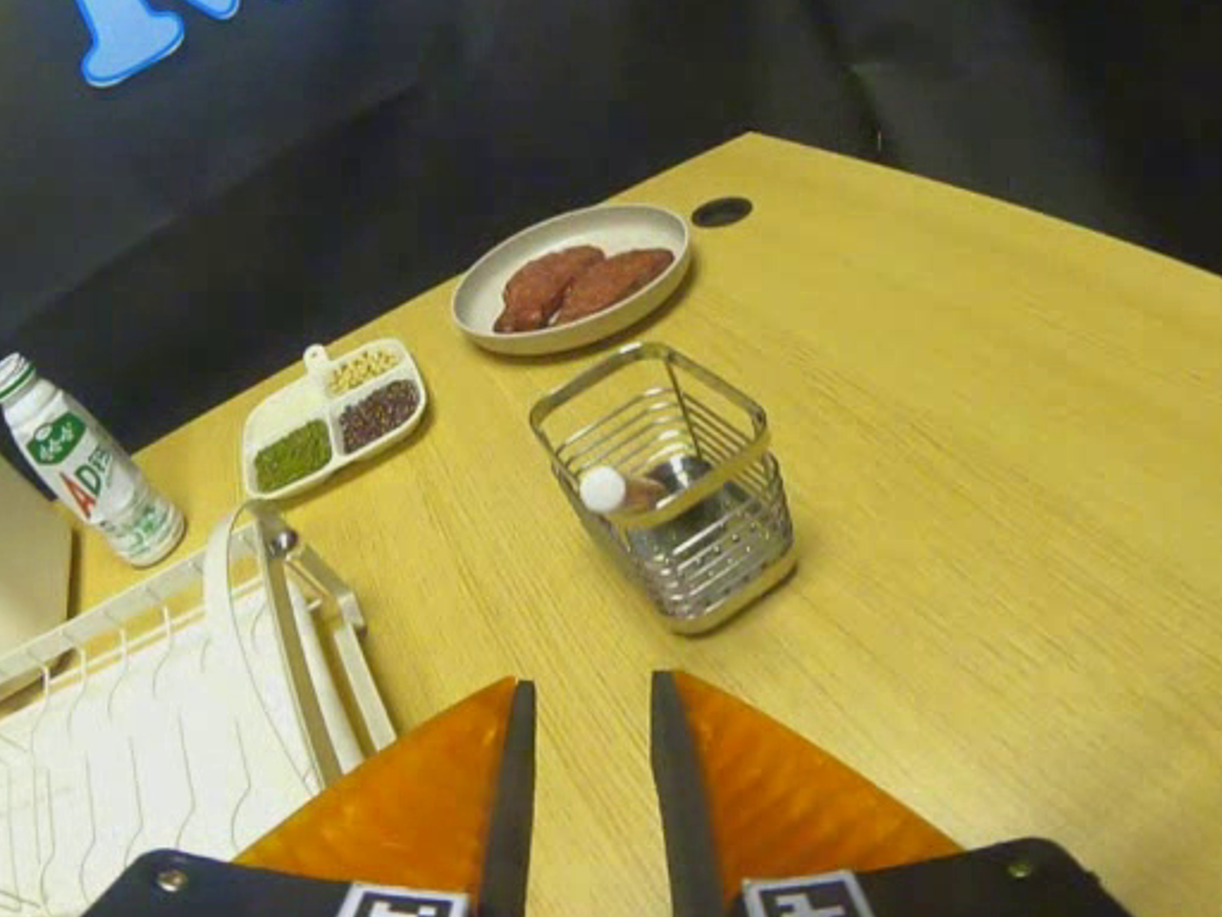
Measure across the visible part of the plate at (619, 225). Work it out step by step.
Physical size ~ 19.5 cm
Edge pixels: (457, 319), (690, 241)
Apparent size = sqrt((690 - 457)**2 + (319 - 241)**2) = 246 px
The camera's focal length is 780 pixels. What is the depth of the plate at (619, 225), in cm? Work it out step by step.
Depth = focal length * physical size / apparent size = 780 * 19.5 / 246 = 61.8 cm
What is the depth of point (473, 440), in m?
0.490
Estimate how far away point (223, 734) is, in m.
0.321
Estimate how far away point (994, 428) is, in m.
0.338
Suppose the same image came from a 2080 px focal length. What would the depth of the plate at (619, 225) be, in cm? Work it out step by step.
Depth = focal length * physical size / apparent size = 2080 * 19.5 / 246 = 164.9 cm
